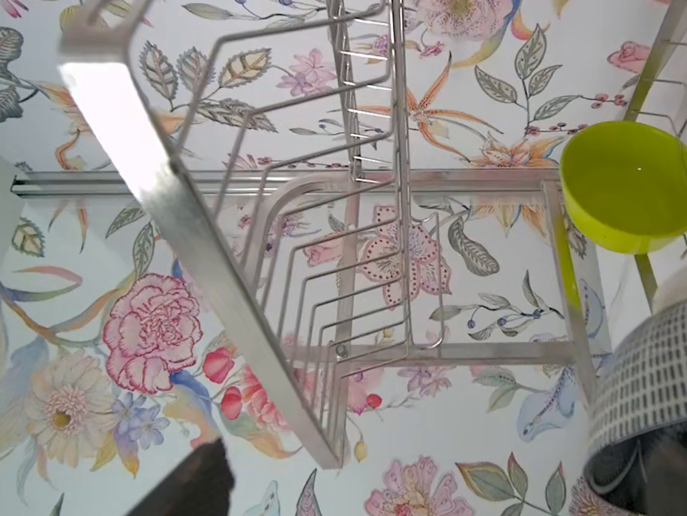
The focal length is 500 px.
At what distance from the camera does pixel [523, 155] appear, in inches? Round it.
30 in.
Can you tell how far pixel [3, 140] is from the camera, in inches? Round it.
33 in.
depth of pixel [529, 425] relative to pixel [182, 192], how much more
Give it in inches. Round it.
24 in.
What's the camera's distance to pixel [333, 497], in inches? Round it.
29 in.
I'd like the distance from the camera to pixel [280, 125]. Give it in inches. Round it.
29 in.
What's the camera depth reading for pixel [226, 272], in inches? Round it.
6 in.
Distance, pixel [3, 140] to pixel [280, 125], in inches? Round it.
17 in.
